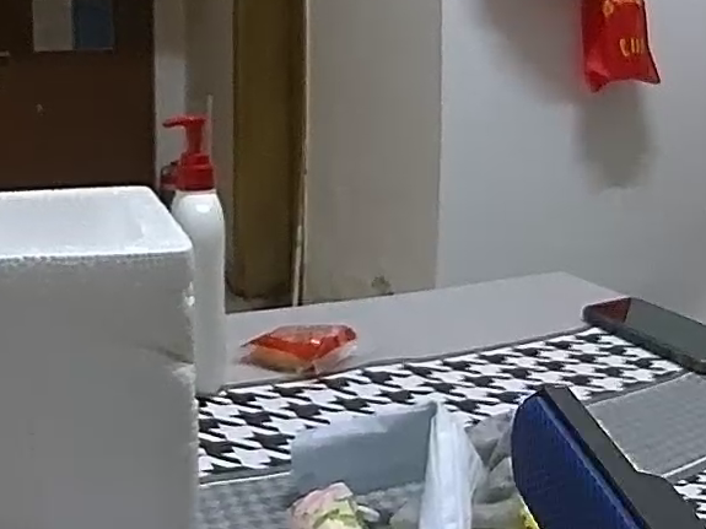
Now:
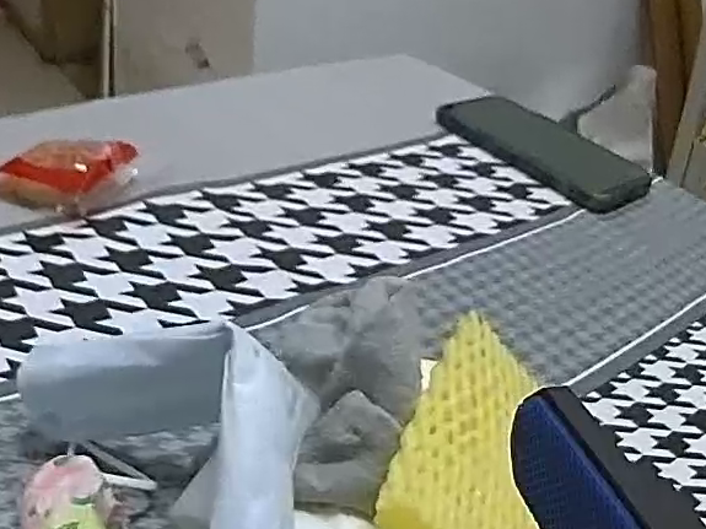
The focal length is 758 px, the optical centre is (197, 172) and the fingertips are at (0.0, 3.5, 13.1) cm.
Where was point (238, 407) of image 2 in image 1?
[439, 446]
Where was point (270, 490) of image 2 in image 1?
[458, 494]
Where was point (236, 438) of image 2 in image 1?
[437, 463]
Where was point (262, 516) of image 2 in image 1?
[452, 506]
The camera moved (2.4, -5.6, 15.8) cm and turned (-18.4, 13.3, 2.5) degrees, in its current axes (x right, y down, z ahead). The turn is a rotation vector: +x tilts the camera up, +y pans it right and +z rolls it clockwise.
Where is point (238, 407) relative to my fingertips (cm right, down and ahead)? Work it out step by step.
Match in image 1: (439, 446)
Lens distortion: too large to triangulate
Estimated depth ≈ 21.0 cm
Right of the camera ≈ 1.2 cm
Down from the camera ≈ 6.7 cm
Offset = (right, down, depth) - fingertips = (1.2, 6.7, 21.0) - (0.0, 3.5, 13.1) = (1.2, 3.2, 7.9) cm
Would closing now pinch that exact spot? no
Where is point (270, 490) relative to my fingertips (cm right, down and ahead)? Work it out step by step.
Match in image 1: (458, 494)
Lens distortion: too large to triangulate
Estimated depth ≈ 19.9 cm
Right of the camera ≈ 2.1 cm
Down from the camera ≈ 8.9 cm
Offset = (right, down, depth) - fingertips = (2.1, 8.9, 19.9) - (0.0, 3.5, 13.1) = (2.1, 5.4, 6.8) cm
Would closing now pinch that exact spot? no
